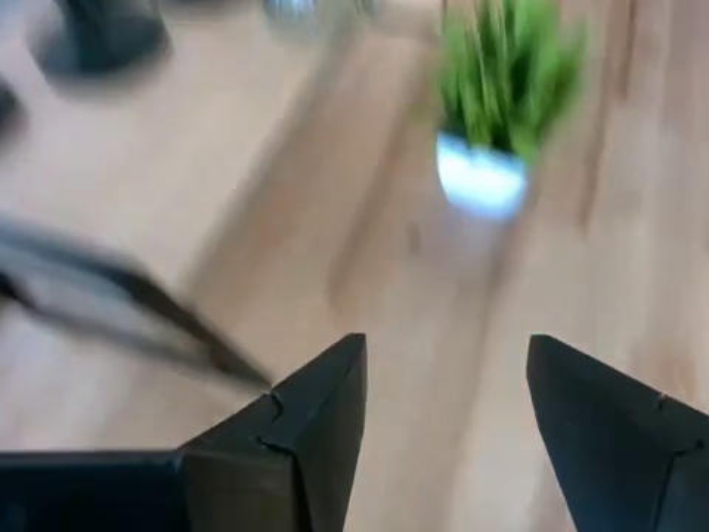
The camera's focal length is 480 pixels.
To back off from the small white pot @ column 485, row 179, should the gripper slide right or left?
left
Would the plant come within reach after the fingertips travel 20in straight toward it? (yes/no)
yes
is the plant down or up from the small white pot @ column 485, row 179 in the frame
up
